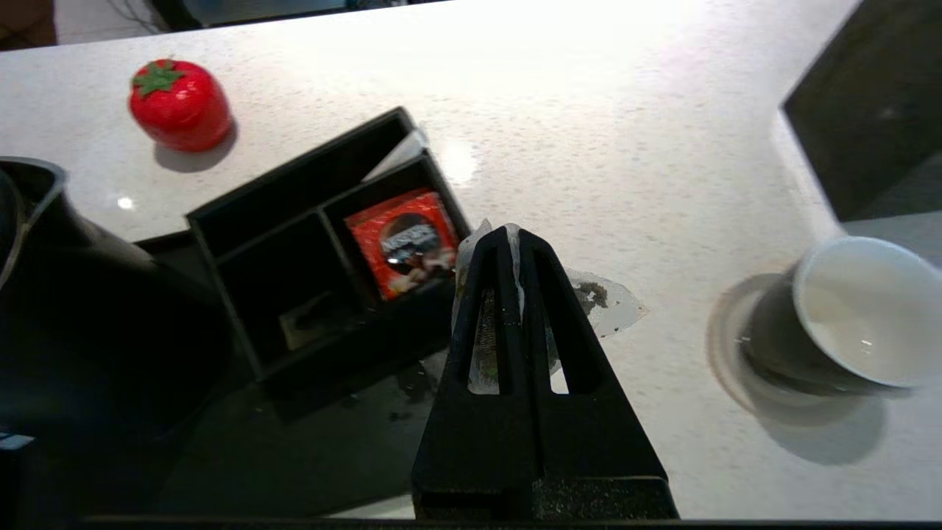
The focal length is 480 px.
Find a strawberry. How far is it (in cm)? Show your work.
Position in the image: (178, 104)
Endpoints: (150, 136), (211, 75)
Size in the image = √((211 − 150)² + (136 − 75)²) = 86 px
Physical size ≈ 7.4 cm
Distance = focal length × physical size ÷ size in the image = 480 × 7.4 ÷ 86 = 41.3 cm
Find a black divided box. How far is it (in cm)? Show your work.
Position in the image: (296, 317)
Endpoints: (291, 160), (395, 367)
Size in the image = √((395 − 291)² + (367 − 160)²) = 232 px
Physical size ≈ 16.7 cm
Distance = focal length × physical size ÷ size in the image = 480 × 16.7 ÷ 232 = 34.6 cm
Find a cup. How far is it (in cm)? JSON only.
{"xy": [848, 278], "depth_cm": 28.5}
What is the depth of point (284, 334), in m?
0.36
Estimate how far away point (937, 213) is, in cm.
39.3
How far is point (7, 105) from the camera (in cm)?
47.4
